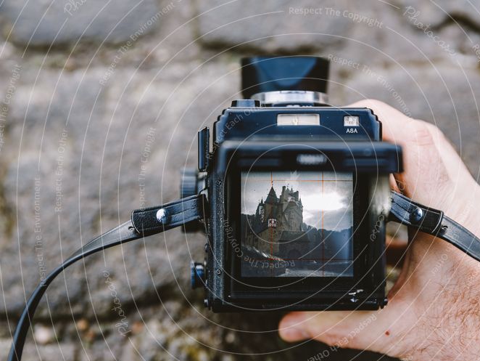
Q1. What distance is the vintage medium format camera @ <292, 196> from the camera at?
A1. 389 millimeters

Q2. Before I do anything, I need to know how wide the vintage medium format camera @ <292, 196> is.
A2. 113 millimeters

